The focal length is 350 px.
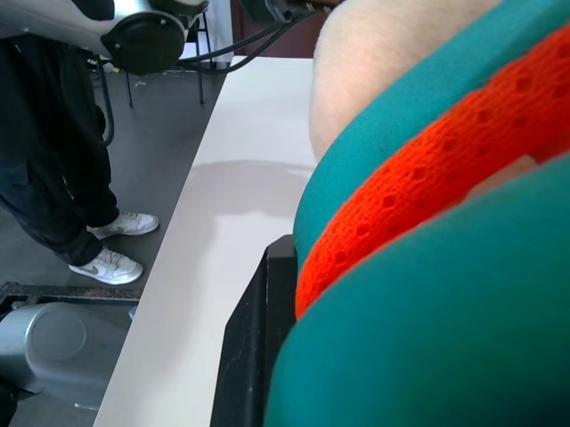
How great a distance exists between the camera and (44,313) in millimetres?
363

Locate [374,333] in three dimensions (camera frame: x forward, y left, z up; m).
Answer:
(0.054, -0.015, -0.019)

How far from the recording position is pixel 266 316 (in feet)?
0.213

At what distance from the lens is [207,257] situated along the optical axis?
34.0 centimetres

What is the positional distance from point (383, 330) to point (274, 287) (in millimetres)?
22

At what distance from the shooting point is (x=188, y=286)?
31.1cm

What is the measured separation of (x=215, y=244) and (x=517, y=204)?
321 mm

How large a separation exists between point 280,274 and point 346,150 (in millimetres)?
28

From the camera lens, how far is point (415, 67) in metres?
0.061

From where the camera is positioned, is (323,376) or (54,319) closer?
(323,376)

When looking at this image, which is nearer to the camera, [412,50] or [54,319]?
[412,50]

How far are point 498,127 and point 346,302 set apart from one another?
37 millimetres

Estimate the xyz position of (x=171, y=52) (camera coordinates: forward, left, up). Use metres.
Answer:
(0.315, 0.098, 0.146)

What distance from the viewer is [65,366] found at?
363 mm

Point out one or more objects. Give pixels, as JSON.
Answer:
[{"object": "person", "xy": [54, 179]}]

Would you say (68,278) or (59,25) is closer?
(59,25)

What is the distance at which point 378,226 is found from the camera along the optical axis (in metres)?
0.060

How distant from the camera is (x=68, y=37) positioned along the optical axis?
0.289 meters
